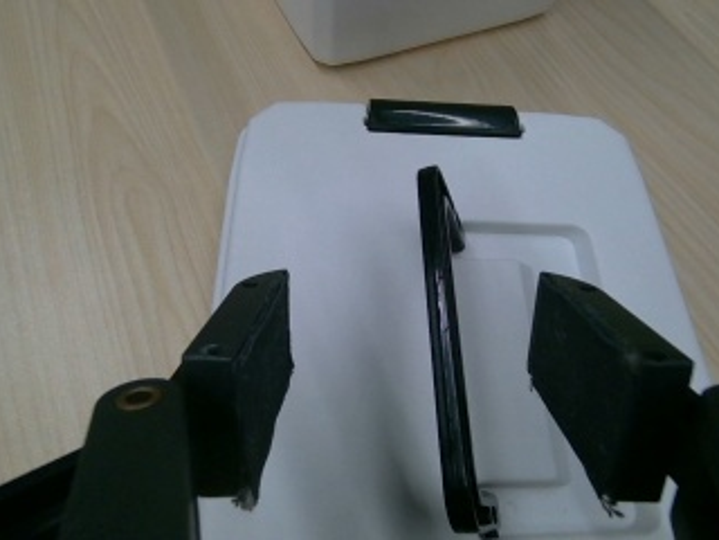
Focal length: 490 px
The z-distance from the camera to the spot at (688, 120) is 27.3cm.
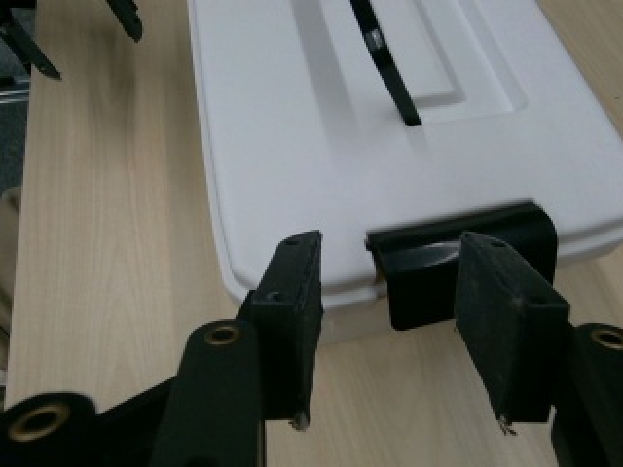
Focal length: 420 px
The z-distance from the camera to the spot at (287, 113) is 18.1cm.
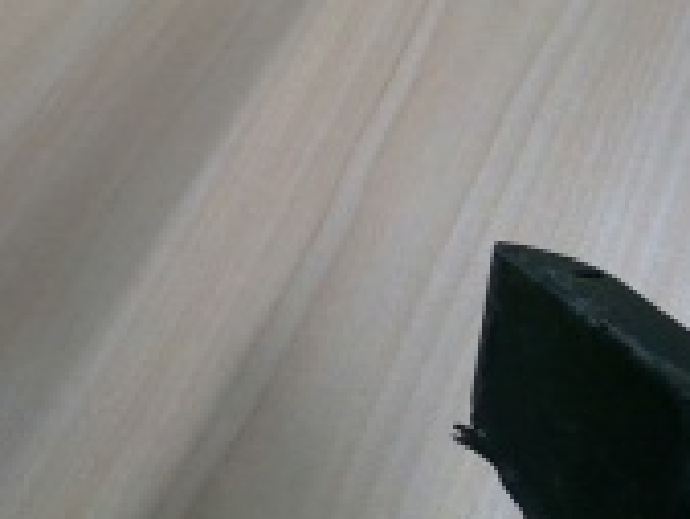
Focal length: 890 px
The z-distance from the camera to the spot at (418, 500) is 16.2cm.
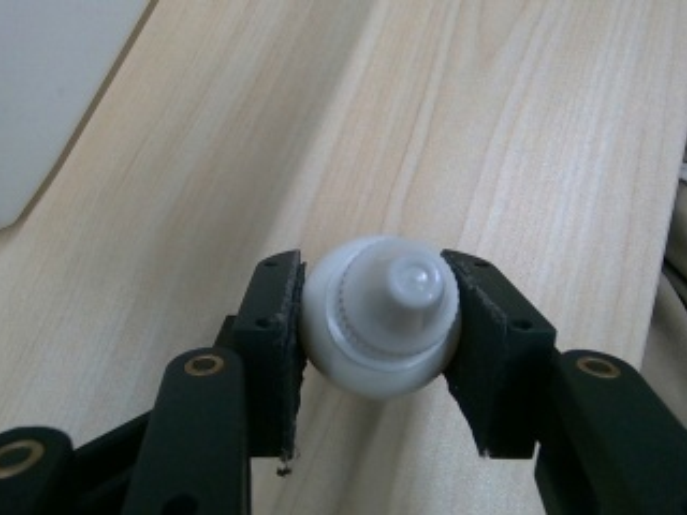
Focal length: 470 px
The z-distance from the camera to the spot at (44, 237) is 13.7cm.
